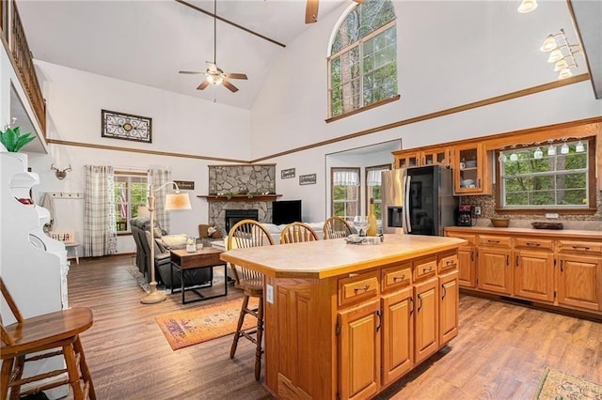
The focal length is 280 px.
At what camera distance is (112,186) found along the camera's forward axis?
23.9 ft

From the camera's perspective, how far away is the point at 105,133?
731cm

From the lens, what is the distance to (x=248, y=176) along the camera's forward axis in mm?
9125

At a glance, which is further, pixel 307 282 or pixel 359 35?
pixel 359 35

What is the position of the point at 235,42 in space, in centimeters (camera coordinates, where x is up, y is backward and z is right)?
(416, -744, -172)

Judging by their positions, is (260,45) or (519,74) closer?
(519,74)

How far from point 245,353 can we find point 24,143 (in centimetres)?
227

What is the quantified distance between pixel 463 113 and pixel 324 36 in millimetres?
4201

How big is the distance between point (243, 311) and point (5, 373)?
1331 millimetres

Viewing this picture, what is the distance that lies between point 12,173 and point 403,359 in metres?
2.72

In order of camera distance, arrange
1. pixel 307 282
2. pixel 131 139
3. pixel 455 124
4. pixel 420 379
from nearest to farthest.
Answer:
pixel 307 282 → pixel 420 379 → pixel 455 124 → pixel 131 139

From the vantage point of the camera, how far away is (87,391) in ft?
5.35

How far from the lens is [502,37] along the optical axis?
3998 millimetres

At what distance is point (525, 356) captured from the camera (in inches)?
90.7

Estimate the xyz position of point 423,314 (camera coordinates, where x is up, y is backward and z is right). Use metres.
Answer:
(-0.83, -2.04, 0.89)

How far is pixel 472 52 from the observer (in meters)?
4.33

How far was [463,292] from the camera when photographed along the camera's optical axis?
4.00 metres

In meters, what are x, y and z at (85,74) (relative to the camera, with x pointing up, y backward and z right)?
(3.13, -7.03, -5.38)

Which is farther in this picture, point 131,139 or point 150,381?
point 131,139

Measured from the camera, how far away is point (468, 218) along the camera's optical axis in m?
4.20

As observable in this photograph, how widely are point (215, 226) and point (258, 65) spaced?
510cm

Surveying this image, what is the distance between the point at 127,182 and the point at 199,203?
2014 millimetres

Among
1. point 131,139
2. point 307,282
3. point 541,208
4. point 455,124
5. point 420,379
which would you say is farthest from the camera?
point 131,139
